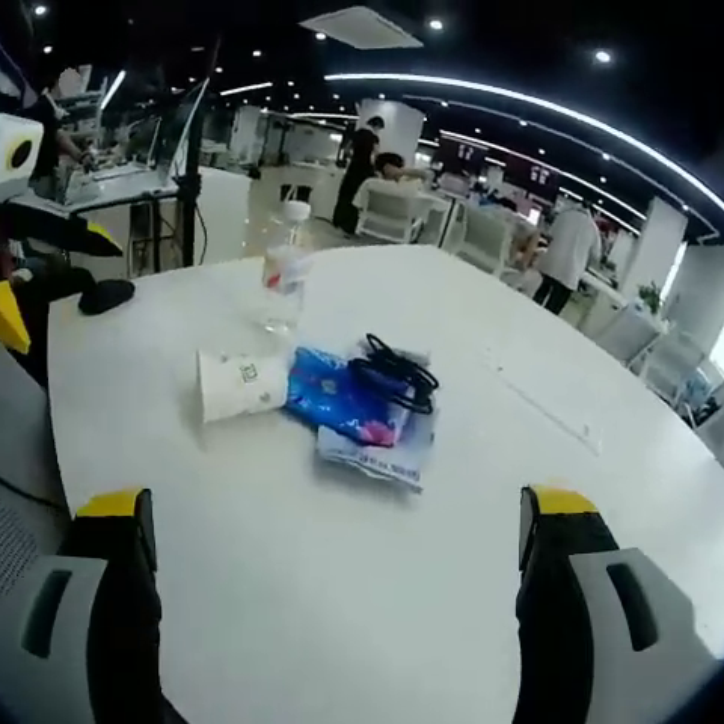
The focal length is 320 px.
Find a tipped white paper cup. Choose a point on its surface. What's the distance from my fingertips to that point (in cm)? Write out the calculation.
Where the fingertips would meet: pixel (362, 484), depth ≈ 12.8 cm
Tipped white paper cup: pixel (237, 386), depth ≈ 27.2 cm
Ahead = object depth - fingertip depth = 27.2 - 12.8 = 14.4 cm
Right of the fingertips ≈ -9.8 cm
Down from the fingertips ≈ -2.7 cm
Straight-line distance = √(ahead² + right² + down²) = √(14.4² + (-9.8)² + (-2.7)²) = 17.6 cm
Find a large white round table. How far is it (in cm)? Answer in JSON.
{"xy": [466, 521], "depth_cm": 25.3}
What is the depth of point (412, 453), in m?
0.299
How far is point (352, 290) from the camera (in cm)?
61.0
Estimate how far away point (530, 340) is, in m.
0.630
